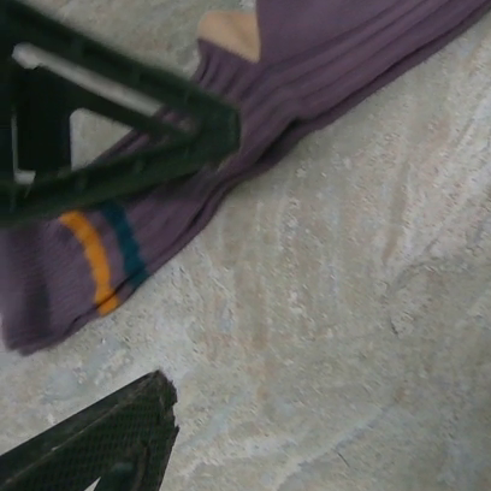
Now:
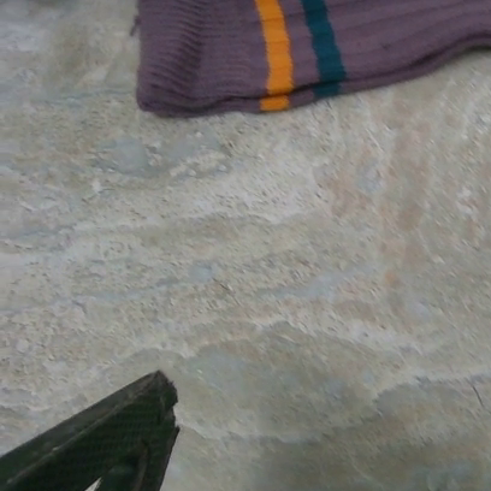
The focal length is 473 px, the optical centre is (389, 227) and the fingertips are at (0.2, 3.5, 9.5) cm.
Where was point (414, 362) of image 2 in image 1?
[294, 453]
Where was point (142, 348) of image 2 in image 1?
out of view
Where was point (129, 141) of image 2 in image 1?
[61, 371]
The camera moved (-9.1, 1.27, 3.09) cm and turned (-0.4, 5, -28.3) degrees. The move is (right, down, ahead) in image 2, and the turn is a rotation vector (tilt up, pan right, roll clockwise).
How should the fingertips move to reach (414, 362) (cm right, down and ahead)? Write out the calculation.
Same point in image 1: (294, 453)
Lens distortion: small
With the camera's turn undone = (294, 453) rotated by (0.4, -5, 28.3) degrees = (153, 372)
Parallax in x = 153 - 414 = -261 px
Pixels from centre = 153 - 389 = -236 px
Depth = (focal length · move right - pixels from centre · move ahead) / parallax = (473 · (-9.1) - (-236) · 3.09) / (-261) = (-4304.3 - (-729.24)) / (-261) = -3575.06 / (-261) = 13.7 cm
Right of the camera = (x - centre x) · depth / focal length = (414 - 389) · 13.7 / 473 = 0.7 cm
Down from the camera = (y - centre y) · depth / focal length = (362 - 227) · 13.7 / 473 = 3.9 cm
Offset = (right, down, depth) - fingertips = (0.7, 3.9, 13.7) - (0.2, 3.5, 9.5) = (0.5, 0.4, 4.2) cm
If I closed now, would that point be between the fingertips? no
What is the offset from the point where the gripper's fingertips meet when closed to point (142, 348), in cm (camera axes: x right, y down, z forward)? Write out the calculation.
Same point in image 1: out of view, so can't triangulate
Estimated depth ≈ 14.1 cm
Right of the camera ≈ -7.5 cm
Down from the camera ≈ 3.7 cm
Offset = (right, down, depth) - fingertips = (-7.5, 3.7, 14.1) - (0.2, 3.5, 9.5) = (-7.7, 0.2, 4.6) cm
If I closed now, would that point be between the fingertips? no
